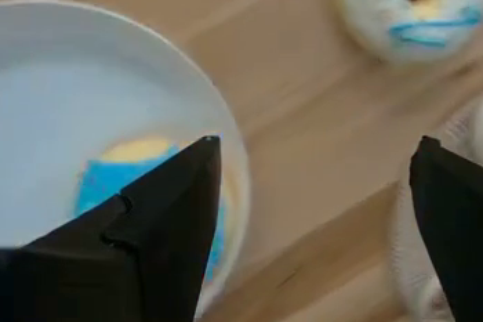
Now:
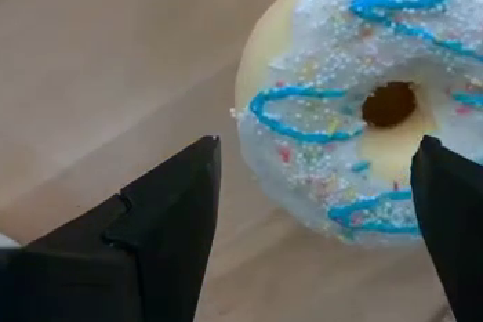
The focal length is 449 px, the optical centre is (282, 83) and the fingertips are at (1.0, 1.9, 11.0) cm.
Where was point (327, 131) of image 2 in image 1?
out of view
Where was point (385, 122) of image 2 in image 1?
out of view
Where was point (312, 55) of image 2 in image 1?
out of view
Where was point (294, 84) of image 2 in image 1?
out of view
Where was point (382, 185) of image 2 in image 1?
[416, 20]
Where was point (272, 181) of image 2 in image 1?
[362, 11]
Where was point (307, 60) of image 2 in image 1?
out of view
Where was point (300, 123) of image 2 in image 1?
out of view
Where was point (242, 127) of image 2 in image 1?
out of view
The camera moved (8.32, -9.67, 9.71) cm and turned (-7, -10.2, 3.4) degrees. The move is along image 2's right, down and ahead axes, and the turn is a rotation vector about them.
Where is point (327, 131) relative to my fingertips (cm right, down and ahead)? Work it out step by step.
In image 1: out of view, so can't triangulate
Estimated depth: about 10.3 cm
Right of the camera = (x - centre x) * depth / focal length = (327 - 282) * 10.3 / 449 = 1.0 cm
Down from the camera = (y - centre y) * depth / focal length = (131 - 83) * 10.3 / 449 = 1.1 cm
From the fingertips = (right, down, depth) - fingertips = (1.0, 1.1, 10.3) - (1.0, 1.9, 11.0) = (0.0, -0.8, -0.7) cm
Between the fingers? yes
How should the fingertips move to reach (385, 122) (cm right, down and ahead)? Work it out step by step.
In image 1: out of view, so can't triangulate
Estimated depth: about 11.7 cm
Right of the camera = (x - centre x) * depth / focal length = (385 - 282) * 11.7 / 449 = 2.7 cm
Down from the camera = (y - centre y) * depth / focal length = (122 - 83) * 11.7 / 449 = 1.0 cm
From the fingertips = (right, down, depth) - fingertips = (2.7, 1.0, 11.7) - (1.0, 1.9, 11.0) = (1.7, -0.9, 0.7) cm
Between the fingers? maybe
